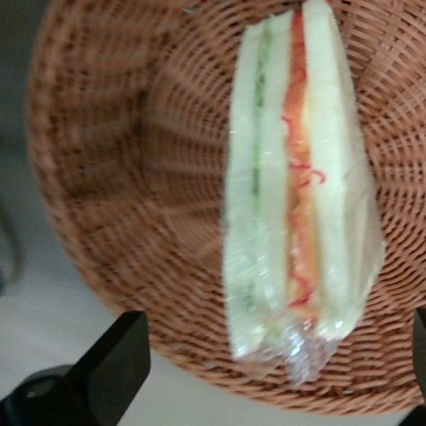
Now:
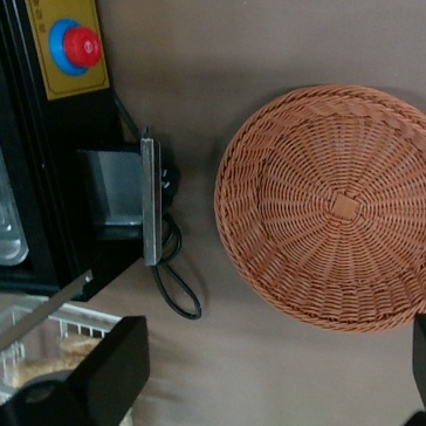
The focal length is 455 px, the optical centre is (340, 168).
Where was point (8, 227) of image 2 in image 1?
out of view
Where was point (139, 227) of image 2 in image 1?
out of view
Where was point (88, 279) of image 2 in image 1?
out of view
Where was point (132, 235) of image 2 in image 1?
out of view
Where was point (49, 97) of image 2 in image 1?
out of view
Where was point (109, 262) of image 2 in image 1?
out of view
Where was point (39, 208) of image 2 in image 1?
out of view
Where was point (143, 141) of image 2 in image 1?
out of view
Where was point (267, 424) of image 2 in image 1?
out of view
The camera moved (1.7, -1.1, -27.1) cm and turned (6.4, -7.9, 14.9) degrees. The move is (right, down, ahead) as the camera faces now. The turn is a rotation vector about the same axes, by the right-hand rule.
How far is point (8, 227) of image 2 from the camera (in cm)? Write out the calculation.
Match in image 1: out of view, so can't triangulate
Depth ~ 50.9 cm
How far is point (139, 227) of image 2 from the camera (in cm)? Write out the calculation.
Match in image 1: out of view, so can't triangulate
Depth ~ 54.6 cm
